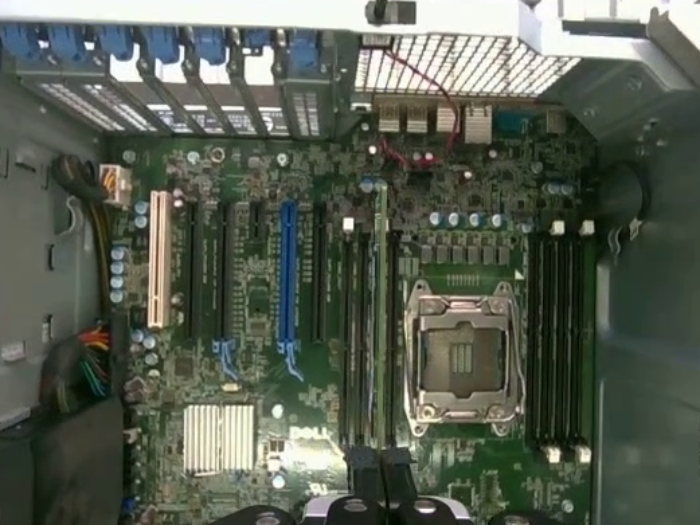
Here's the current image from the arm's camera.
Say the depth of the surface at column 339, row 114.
~340 millimeters
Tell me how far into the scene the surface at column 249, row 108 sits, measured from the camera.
~288 millimeters
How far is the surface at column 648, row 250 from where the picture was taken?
~303 millimeters
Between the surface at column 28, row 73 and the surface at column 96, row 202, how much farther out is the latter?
~60 millimeters
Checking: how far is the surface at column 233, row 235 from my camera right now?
~348 millimeters
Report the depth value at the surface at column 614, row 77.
~252 millimeters
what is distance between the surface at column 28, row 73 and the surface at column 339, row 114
~172 millimeters
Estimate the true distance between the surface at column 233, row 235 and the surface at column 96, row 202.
~85 millimeters
